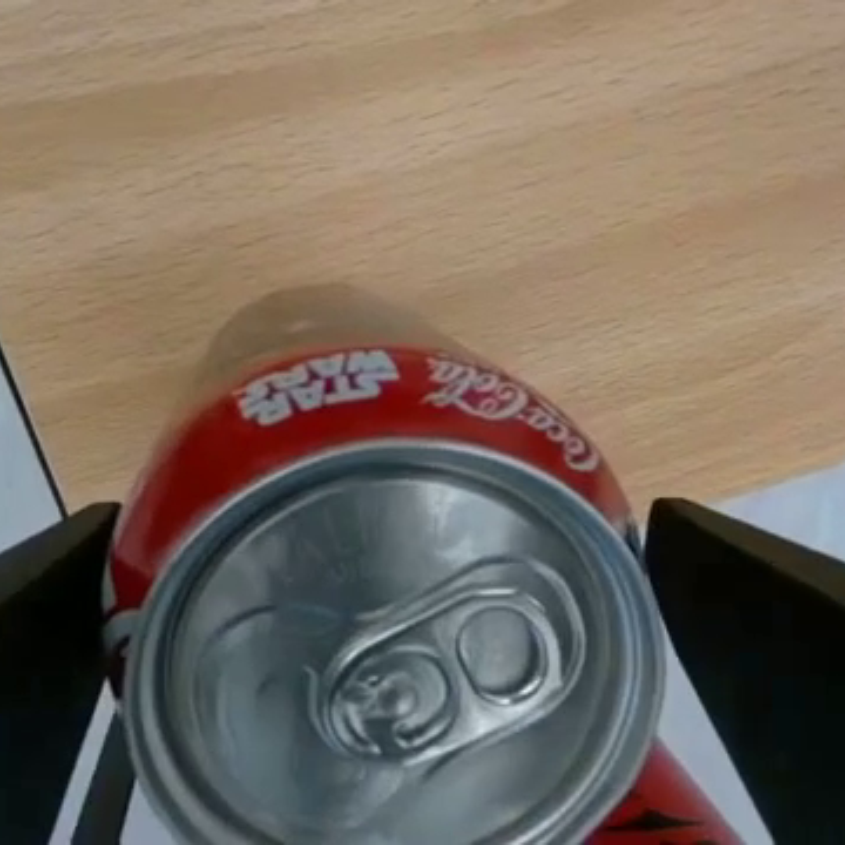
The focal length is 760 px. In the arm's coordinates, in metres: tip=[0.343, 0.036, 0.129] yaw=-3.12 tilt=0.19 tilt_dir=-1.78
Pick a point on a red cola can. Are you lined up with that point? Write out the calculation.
Red cola can: at (381, 630)
Spot straight below the gripper: (389, 549)
Offset right in the picture ≈ -0.005 m
Offset up in the picture ≈ 0.001 m
Picture right, in the arm's axes = (cos(yaw), sin(yaw)) = (cos(-3.12), sin(-3.12)) = (-1.000, -0.022)
Picture up, in the arm's axes = (-sin(yaw), cos(yaw)) = (0.022, -1.000)
Move = offset right × picture right + offset up × picture up = -0.005 × (-1.000, -0.022) + 0.001 × (0.022, -1.000) = (0.005, -0.001) m
Goal = tip + move = (0.343, 0.036) + (0.005, -0.001) = (0.348, 0.035) m
Distance to move = √(0.005² + (-0.001)²) = 0.005 m
Lined up (within 0.02 m)? 0.005 < 0.02, so yes
